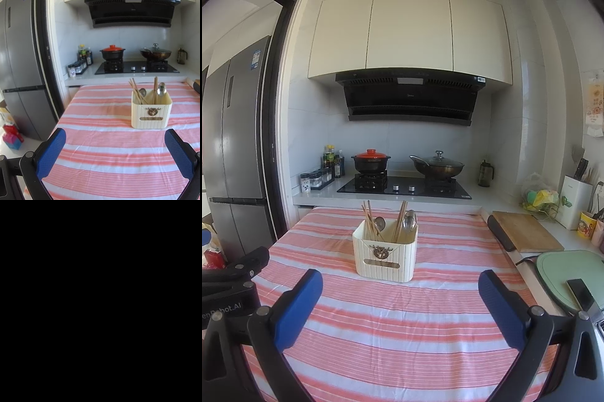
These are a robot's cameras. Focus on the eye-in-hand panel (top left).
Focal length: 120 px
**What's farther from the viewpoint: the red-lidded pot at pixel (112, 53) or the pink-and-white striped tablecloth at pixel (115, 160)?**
the red-lidded pot

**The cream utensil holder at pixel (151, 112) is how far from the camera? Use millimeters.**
413 millimeters

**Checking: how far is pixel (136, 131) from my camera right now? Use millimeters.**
460 millimeters

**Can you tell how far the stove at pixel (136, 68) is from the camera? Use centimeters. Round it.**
103 centimeters

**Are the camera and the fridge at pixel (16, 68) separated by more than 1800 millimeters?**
no

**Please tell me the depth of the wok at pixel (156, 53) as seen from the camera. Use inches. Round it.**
34 inches

